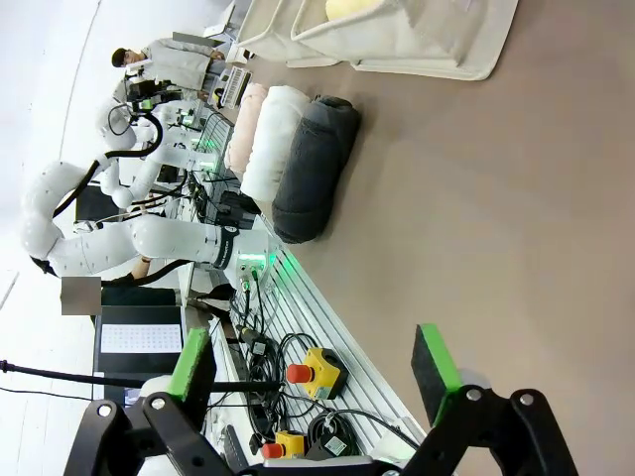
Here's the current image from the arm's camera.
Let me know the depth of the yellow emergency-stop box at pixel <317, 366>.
65 cm.

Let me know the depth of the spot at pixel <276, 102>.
59 cm.

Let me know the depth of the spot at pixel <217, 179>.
200 cm.

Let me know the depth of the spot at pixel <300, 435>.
72 cm.

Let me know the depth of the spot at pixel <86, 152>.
377 cm.

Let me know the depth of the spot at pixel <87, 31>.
326 cm.

